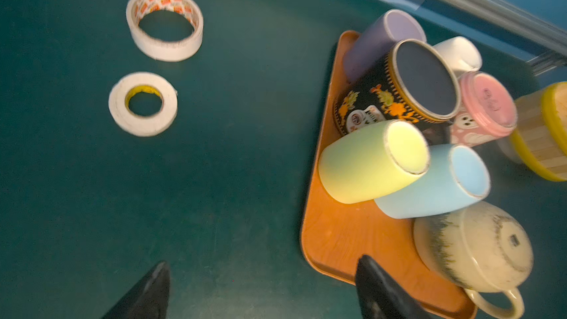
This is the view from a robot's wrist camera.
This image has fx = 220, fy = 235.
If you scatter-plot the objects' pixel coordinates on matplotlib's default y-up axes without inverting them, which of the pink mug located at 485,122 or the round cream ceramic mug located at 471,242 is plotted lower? the pink mug
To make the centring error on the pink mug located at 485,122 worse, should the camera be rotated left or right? left
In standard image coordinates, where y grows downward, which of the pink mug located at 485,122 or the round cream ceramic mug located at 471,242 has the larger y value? the round cream ceramic mug
